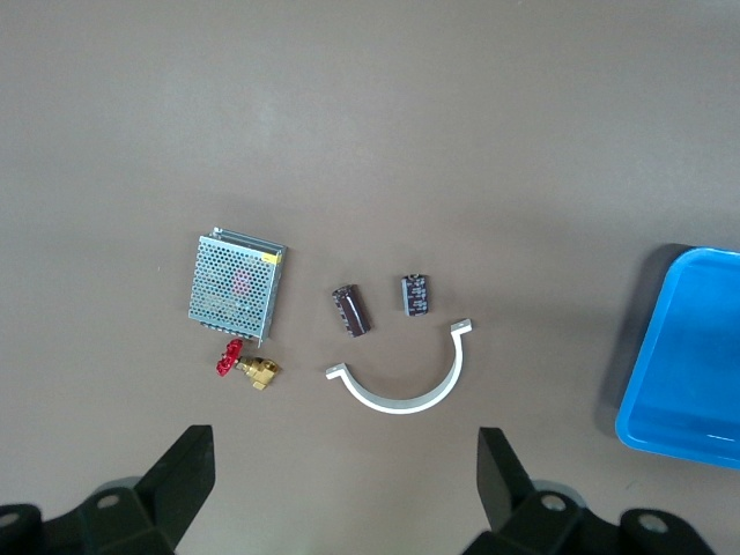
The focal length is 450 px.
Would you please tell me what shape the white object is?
It is a curved, U-like arc with short ends that bend outwards.

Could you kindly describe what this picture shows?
A gripper's black fingers point towards a plain greyish surface holding a perforated metal box, a brass fitting with a red handle, two small dark cylinders, a white curved handle and a blue tray.

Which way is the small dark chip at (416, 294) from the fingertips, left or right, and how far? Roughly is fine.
62 millimeters right.

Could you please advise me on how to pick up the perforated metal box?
Grip it firmly by its opposite sides, taking care not to catch the part with the red handle lying right beside it.

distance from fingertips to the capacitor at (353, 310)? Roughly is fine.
Roughly 402 millimeters.

